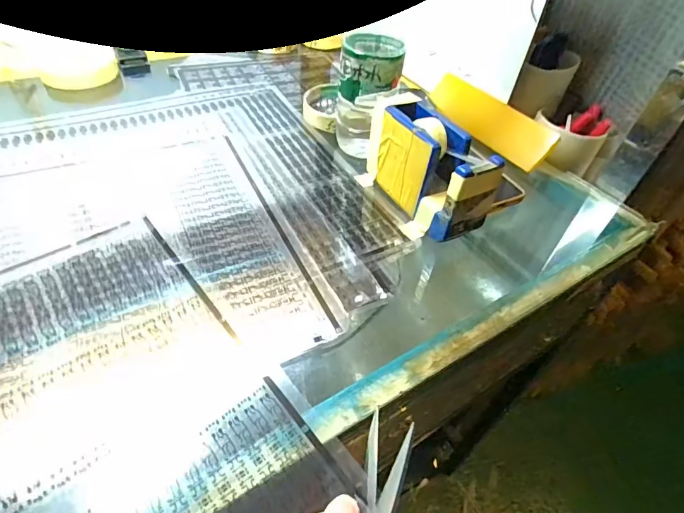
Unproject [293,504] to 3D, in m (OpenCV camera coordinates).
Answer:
(-0.025, 0.130, 0.213)

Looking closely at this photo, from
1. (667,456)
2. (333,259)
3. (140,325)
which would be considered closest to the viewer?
(140,325)

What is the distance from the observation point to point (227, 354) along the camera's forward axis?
0.275 meters

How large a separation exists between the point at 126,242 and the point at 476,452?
962 millimetres

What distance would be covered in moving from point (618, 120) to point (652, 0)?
12.5 centimetres

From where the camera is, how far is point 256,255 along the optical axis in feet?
1.127

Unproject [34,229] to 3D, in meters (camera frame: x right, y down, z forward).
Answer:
(-0.261, -0.023, 0.346)

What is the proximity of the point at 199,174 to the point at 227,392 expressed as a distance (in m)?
0.245

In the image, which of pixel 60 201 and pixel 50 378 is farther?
pixel 60 201

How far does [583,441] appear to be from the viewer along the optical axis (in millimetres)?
993

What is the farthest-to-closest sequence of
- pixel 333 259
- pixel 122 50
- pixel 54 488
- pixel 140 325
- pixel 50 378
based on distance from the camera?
pixel 122 50, pixel 333 259, pixel 140 325, pixel 50 378, pixel 54 488

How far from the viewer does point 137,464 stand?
0.226m

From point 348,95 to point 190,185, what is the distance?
0.183m

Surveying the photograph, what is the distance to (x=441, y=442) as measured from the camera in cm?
96.6

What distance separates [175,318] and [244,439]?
10.5 centimetres

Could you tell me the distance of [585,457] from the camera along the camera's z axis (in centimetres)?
98.4

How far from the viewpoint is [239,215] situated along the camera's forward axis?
378 millimetres

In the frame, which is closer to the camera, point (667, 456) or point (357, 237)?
point (357, 237)

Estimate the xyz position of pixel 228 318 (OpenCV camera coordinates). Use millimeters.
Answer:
(-82, 45, 295)

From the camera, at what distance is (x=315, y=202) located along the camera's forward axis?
400 mm

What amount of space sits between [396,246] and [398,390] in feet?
0.433

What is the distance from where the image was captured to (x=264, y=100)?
1.779 feet

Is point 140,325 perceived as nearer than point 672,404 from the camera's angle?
Yes
